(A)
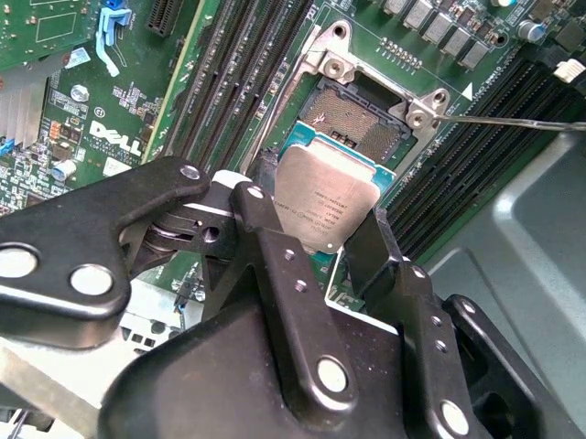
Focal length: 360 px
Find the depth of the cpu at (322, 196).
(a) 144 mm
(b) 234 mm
(a) 144 mm
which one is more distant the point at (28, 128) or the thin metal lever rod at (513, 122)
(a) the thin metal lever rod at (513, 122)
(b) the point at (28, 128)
(b) the point at (28, 128)
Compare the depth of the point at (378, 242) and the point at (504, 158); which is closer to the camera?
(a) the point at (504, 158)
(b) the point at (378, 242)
(b) the point at (378, 242)
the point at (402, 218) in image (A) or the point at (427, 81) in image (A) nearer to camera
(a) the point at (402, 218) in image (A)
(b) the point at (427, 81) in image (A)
(b) the point at (427, 81) in image (A)
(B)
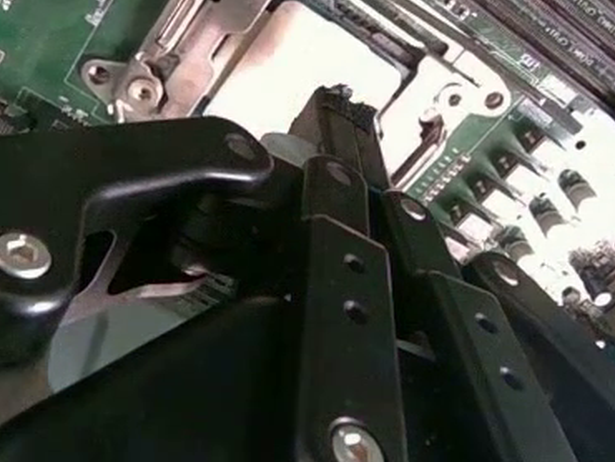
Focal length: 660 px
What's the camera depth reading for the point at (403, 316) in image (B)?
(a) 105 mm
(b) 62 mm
(a) 105 mm
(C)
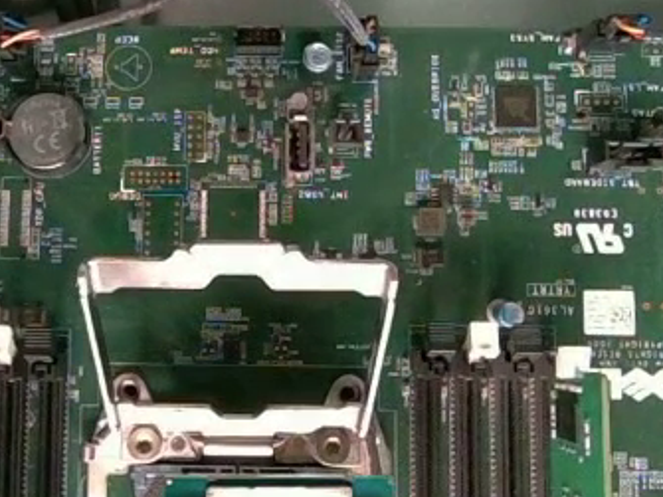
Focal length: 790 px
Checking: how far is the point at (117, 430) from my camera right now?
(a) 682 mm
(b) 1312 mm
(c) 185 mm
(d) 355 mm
(c) 185 mm
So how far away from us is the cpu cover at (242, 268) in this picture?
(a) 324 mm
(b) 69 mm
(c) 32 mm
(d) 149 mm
(d) 149 mm
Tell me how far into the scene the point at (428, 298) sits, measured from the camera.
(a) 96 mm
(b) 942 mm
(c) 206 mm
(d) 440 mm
(c) 206 mm
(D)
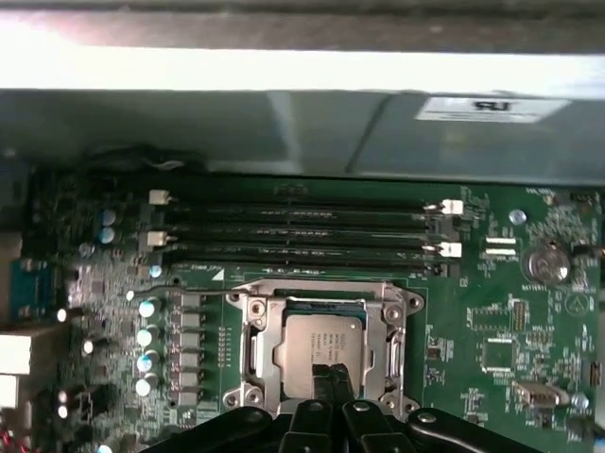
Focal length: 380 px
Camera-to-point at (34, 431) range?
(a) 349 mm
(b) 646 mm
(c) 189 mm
(c) 189 mm
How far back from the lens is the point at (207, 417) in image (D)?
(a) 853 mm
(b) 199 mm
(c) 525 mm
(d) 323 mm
(b) 199 mm
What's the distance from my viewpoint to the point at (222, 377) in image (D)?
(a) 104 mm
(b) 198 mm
(b) 198 mm
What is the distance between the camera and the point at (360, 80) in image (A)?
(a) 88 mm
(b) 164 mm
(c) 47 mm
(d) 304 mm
(b) 164 mm
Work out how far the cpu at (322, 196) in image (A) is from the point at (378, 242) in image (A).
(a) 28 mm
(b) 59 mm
(a) 28 mm
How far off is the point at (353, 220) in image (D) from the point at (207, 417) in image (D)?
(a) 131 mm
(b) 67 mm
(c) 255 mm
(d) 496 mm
(a) 131 mm
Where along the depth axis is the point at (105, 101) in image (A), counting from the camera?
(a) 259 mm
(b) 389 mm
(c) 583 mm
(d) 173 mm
(d) 173 mm
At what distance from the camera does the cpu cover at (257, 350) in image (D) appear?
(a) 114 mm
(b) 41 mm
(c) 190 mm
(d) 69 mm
(c) 190 mm
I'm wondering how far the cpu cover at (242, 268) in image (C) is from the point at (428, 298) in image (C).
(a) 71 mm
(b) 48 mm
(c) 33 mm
(a) 71 mm
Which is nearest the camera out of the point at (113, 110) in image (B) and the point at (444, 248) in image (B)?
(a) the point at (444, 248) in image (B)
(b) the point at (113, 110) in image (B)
(a) the point at (444, 248) in image (B)
